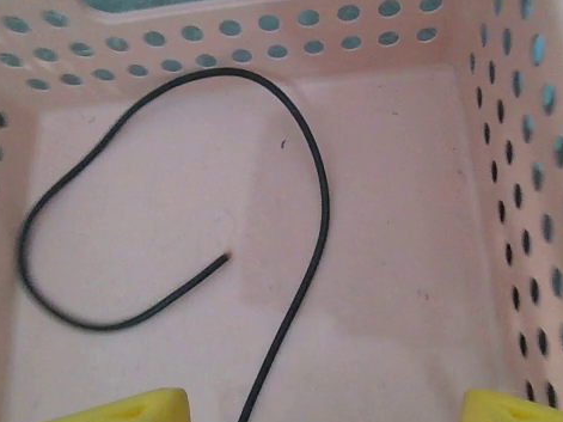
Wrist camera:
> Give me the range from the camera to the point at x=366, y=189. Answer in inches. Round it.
About 7 inches
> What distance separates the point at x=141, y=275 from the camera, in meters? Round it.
About 0.19 meters
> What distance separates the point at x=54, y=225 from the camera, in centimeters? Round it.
About 21 centimeters
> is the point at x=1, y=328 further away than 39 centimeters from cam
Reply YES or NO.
NO
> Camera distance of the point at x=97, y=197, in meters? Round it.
About 0.21 meters
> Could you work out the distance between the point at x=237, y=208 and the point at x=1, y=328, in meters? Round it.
About 0.10 meters
